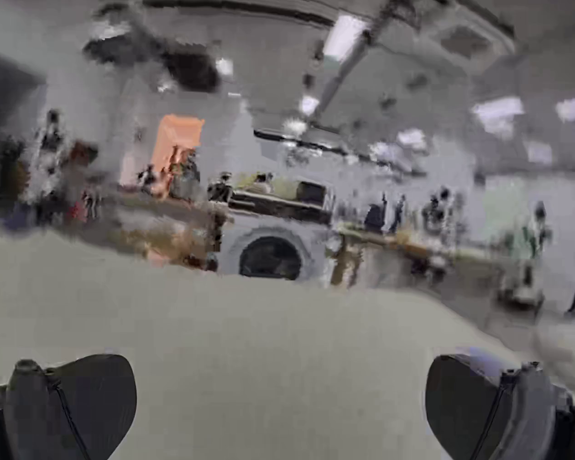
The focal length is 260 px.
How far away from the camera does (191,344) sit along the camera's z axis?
47.0cm

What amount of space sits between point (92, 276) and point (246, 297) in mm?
480

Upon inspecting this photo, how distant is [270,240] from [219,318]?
87.0 cm

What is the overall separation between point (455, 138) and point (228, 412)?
747.5 cm

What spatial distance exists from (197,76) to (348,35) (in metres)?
3.511

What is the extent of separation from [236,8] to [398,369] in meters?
4.758

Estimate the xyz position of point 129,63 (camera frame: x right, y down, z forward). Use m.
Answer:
(-3.751, -4.006, 4.619)

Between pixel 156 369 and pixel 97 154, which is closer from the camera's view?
pixel 156 369

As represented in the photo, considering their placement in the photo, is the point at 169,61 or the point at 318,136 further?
the point at 318,136

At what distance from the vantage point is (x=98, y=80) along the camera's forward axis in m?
4.202

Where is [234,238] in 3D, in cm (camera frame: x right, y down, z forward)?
(-29.4, 4.9, 141.3)

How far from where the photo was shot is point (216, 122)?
5969mm

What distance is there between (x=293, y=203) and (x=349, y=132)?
8.163 meters

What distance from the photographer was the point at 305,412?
1.134ft

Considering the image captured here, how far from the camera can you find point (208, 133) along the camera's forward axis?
5986 mm

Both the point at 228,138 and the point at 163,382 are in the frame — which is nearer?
the point at 163,382

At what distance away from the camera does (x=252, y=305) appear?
70.7 centimetres

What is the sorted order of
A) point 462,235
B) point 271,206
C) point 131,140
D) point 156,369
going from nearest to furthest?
point 156,369, point 271,206, point 462,235, point 131,140

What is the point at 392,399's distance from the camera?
0.388m

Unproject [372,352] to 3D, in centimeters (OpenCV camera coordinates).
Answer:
(20.3, 29.0, 55.1)

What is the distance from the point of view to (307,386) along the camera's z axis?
1.349ft

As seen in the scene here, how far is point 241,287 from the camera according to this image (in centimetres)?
83.3

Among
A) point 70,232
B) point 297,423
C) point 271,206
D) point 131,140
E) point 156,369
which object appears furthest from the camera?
point 131,140
